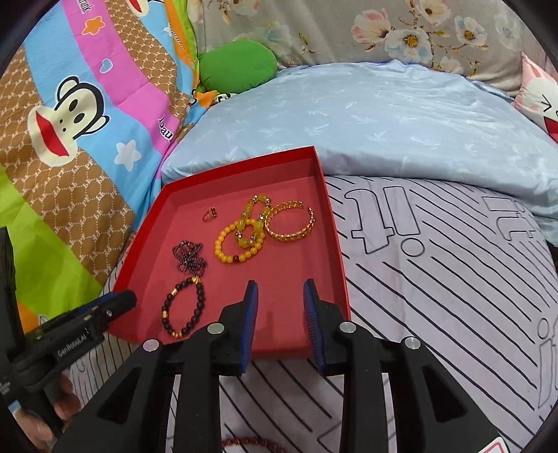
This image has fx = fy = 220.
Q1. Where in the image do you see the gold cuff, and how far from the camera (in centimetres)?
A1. (291,224), 24.8 cm

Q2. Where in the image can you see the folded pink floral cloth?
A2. folded pink floral cloth not found

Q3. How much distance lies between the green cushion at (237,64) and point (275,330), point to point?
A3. about 92.5 cm

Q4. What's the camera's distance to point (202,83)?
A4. about 66.2 cm

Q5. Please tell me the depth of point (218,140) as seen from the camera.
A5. about 38.9 cm

